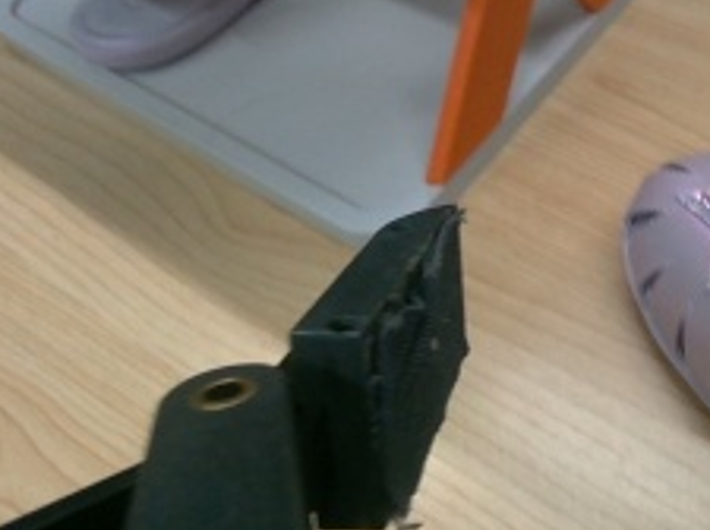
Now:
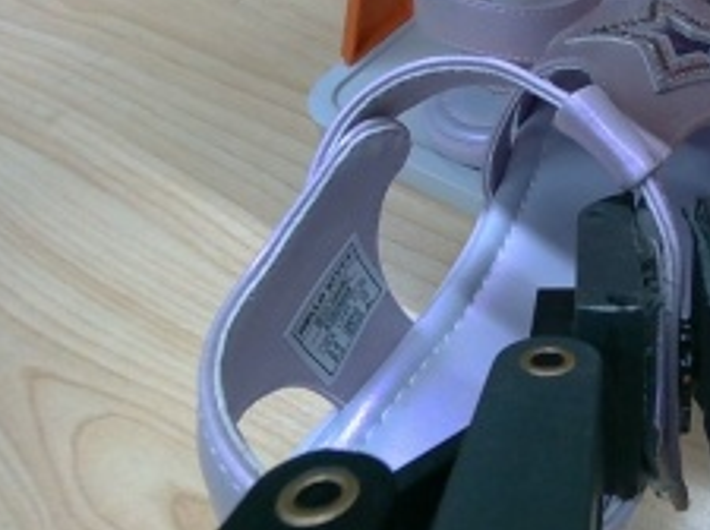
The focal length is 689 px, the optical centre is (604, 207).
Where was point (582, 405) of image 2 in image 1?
on the gripper
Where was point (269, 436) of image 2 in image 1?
out of view
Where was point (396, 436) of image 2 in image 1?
out of view
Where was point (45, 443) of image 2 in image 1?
out of view
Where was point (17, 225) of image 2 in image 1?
out of view
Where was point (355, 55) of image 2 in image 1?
out of view
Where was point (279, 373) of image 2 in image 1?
out of view
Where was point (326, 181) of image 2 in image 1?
out of view
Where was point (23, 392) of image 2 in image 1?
out of view
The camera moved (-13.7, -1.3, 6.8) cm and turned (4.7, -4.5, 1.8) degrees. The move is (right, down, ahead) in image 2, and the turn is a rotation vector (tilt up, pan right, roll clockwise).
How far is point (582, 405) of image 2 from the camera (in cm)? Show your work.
Match in image 1: it moves with the camera, so can't triangulate
Depth by eye ≈ 6.3 cm
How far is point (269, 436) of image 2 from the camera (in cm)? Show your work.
Match in image 1: out of view, so can't triangulate
Depth by eye ≈ 18.5 cm
